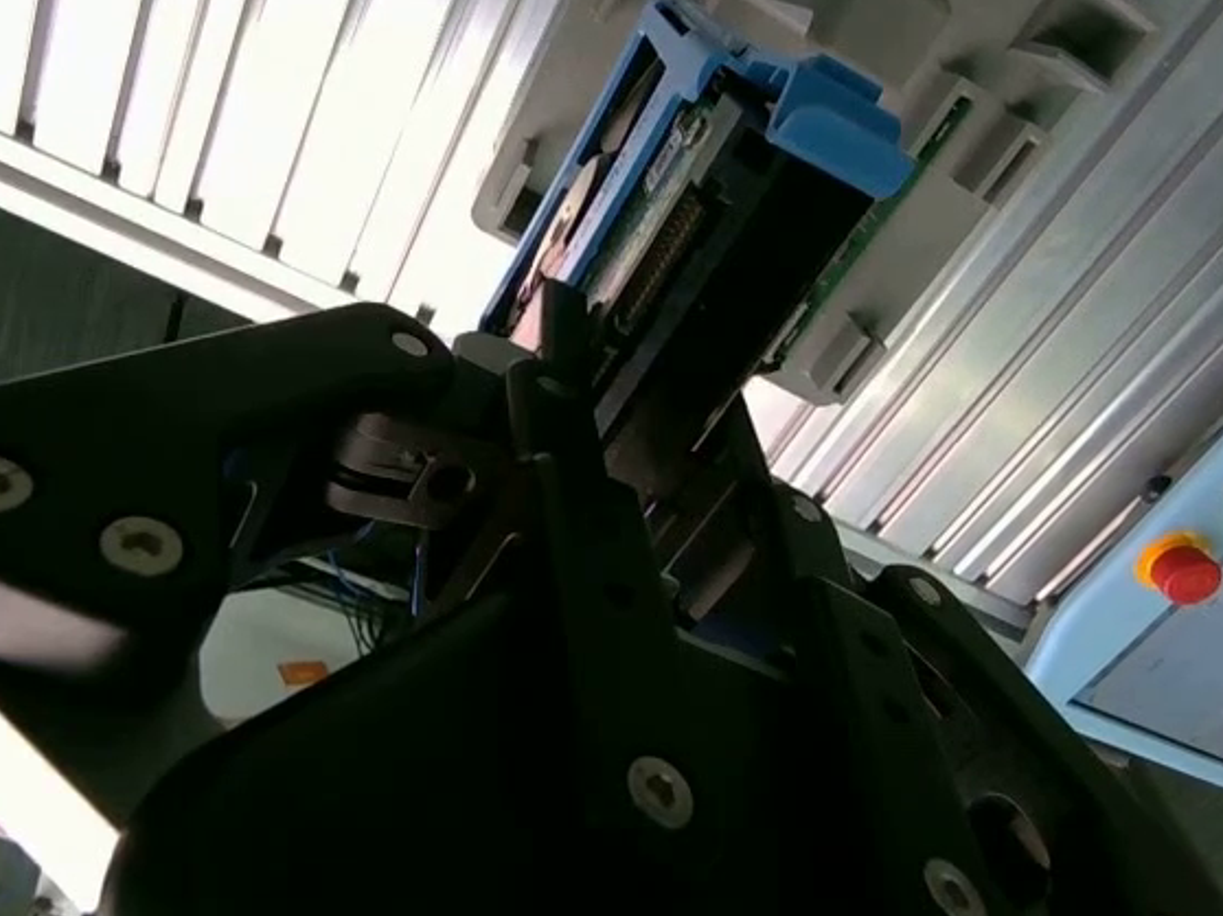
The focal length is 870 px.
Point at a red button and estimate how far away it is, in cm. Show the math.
Position in the image: (1184, 573)
Opposite edges: (1163, 552), (1208, 597)
Size in pixels = sqrt((1208 - 1163)^2 + (597 - 552)^2) = 64 px
True size ≈ 3.0 cm
Distance from the camera = focal length * true size / size in pixels = 870 * 3.0 / 64 = 40.8 cm
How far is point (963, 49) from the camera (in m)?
0.357
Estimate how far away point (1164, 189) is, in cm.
39.1
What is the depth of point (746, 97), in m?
0.132
